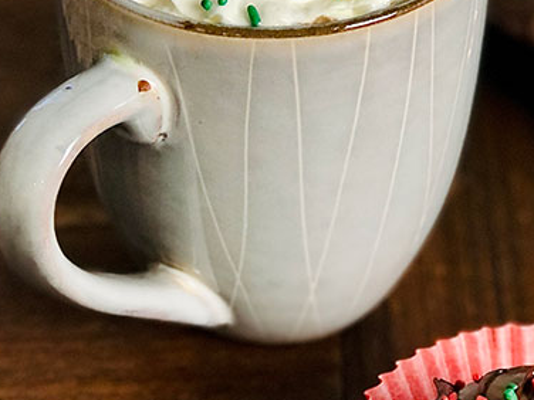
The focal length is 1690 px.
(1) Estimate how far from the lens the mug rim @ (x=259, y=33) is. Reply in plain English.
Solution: In camera coordinates, the mug rim @ (x=259, y=33) has a depth of 33.2 cm.
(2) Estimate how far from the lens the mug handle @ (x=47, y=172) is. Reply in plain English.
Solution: In camera coordinates, the mug handle @ (x=47, y=172) has a depth of 33.3 cm.
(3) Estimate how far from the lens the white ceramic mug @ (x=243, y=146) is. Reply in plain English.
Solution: In camera coordinates, the white ceramic mug @ (x=243, y=146) has a depth of 34.9 cm.
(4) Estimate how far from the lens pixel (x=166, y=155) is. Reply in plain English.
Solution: In camera coordinates, pixel (x=166, y=155) has a depth of 35.7 cm.
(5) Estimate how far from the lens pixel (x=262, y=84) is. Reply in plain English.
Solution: In camera coordinates, pixel (x=262, y=84) has a depth of 33.9 cm.
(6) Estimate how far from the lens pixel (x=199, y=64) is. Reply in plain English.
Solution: In camera coordinates, pixel (x=199, y=64) has a depth of 33.7 cm.
